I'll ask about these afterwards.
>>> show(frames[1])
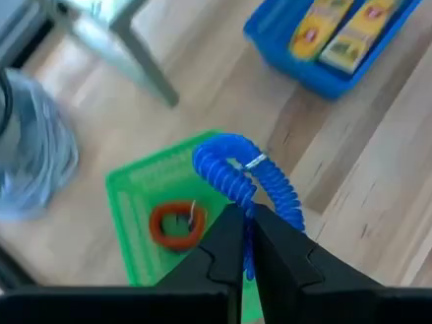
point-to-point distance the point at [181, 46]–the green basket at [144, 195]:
17.8 centimetres
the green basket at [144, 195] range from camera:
32.1 centimetres
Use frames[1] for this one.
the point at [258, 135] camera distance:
32.4 centimetres
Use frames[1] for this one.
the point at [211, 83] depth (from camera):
35.0 centimetres
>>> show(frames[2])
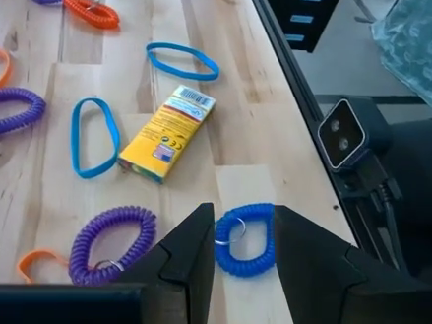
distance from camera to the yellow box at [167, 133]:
24.4 centimetres
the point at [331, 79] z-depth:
184.2 centimetres
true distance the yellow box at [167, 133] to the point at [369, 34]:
246.7 centimetres
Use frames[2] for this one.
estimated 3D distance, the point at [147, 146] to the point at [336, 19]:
246.7 centimetres
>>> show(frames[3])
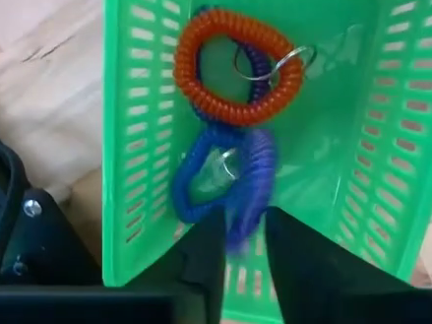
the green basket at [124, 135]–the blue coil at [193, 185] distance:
5.9 centimetres
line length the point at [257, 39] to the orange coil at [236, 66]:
1.8 centimetres
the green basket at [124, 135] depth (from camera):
11.8 centimetres
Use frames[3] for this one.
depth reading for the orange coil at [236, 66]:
14.9 centimetres
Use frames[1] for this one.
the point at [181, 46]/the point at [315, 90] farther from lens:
the point at [181, 46]
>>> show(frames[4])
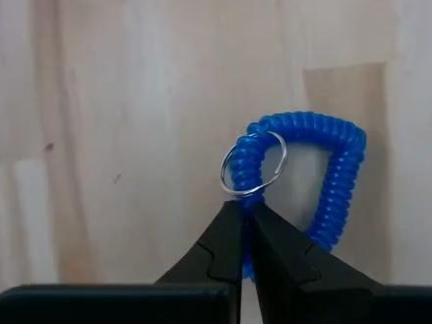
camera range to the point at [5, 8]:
10.9 centimetres
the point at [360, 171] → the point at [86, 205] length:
9.7 centimetres
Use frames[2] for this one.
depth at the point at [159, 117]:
25.2 centimetres
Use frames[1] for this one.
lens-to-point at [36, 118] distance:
33.9 centimetres
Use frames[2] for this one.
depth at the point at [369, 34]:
225.7 centimetres
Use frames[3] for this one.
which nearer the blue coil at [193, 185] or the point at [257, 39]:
the point at [257, 39]
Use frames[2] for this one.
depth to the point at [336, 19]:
229.1 centimetres
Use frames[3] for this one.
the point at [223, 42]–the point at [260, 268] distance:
10.4 centimetres
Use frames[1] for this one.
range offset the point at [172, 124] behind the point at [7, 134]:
8.4 centimetres
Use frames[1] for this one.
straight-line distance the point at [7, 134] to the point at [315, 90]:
28.1 centimetres
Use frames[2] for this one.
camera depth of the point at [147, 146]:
23.3 centimetres
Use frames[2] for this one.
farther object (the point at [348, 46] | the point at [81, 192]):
the point at [348, 46]
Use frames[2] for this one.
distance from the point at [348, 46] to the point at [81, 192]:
224.8 centimetres
